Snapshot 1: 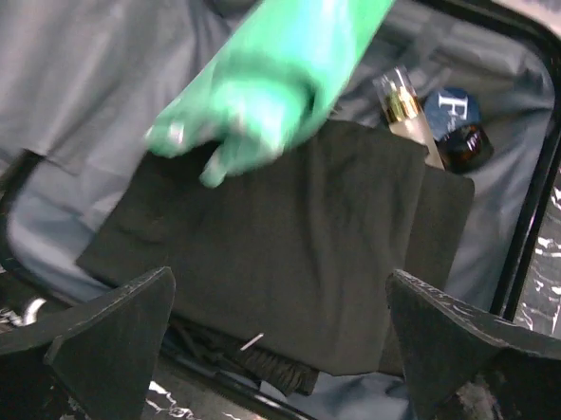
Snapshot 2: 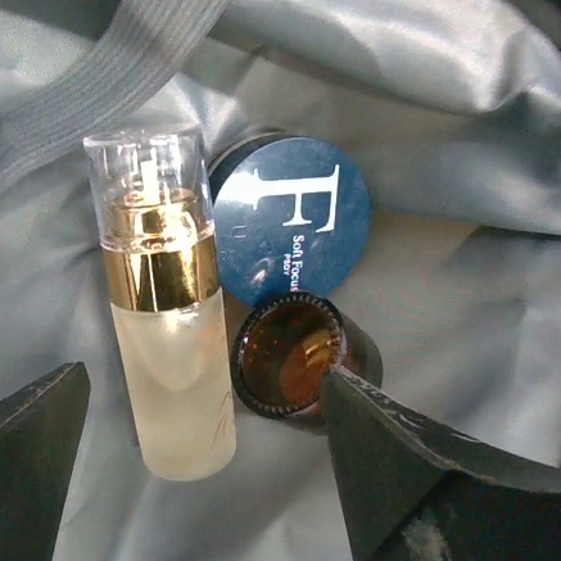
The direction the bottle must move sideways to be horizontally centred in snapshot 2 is right.
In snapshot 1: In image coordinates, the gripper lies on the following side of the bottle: left.
